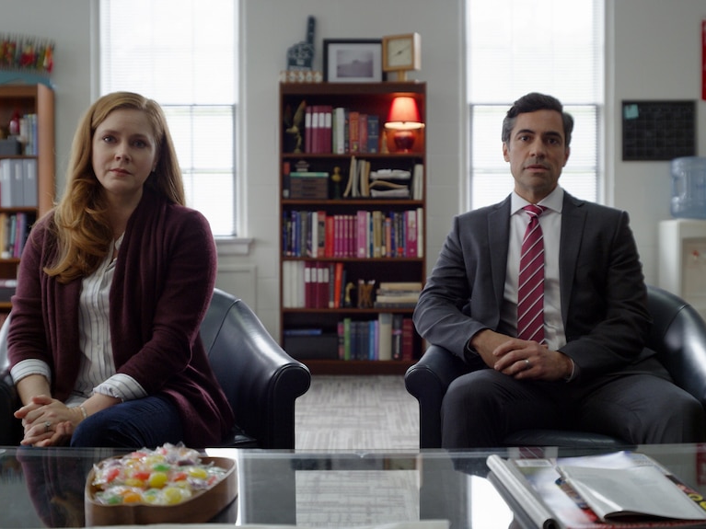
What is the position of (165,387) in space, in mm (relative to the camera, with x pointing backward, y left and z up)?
(-1865, 465, -305)

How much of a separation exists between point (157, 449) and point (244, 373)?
30.9 inches

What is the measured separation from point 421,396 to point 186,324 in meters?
0.64

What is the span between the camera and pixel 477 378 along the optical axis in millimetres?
1976

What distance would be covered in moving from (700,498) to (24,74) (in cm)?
500

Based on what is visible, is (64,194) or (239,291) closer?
(64,194)

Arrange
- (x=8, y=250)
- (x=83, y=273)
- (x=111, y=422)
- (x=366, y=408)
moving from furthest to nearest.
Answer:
(x=8, y=250)
(x=366, y=408)
(x=83, y=273)
(x=111, y=422)

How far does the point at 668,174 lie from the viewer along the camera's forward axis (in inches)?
205

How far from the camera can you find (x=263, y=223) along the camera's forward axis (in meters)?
5.22

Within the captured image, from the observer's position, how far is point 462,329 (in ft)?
7.00

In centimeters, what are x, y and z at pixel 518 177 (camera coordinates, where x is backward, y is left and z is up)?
(-234, -51, 27)

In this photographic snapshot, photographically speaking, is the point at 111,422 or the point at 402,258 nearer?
the point at 111,422

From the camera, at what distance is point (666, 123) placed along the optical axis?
5.17 m

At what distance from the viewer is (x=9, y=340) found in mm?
1930

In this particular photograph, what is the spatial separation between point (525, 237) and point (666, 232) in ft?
10.4

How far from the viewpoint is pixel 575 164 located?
5.33 meters

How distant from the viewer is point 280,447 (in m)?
1.86

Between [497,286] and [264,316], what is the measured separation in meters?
3.17

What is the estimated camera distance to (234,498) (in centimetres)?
130

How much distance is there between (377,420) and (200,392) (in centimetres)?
197

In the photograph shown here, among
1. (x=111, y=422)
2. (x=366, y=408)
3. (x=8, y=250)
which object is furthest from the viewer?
(x=8, y=250)

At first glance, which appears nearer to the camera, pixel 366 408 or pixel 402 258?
pixel 366 408

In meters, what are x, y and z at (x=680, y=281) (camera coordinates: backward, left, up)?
(-4.90, -2.11, -0.11)
